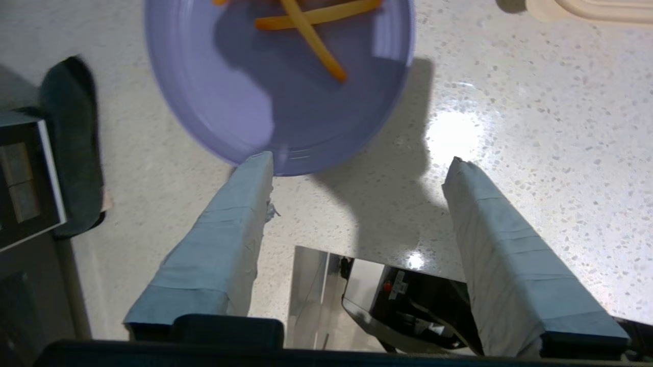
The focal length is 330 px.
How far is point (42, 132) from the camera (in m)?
0.285
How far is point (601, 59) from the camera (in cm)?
21.6
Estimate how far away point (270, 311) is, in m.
0.331
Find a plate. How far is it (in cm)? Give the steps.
Position in the image: (245, 102)
Edges: (159, 88), (403, 88)
Span in pixels = 403 - 159 = 244 px
Physical span ≈ 18.5 cm
Depth = focal length × physical span / span in pixels = 330 × 18.5 / 244 = 25.0 cm
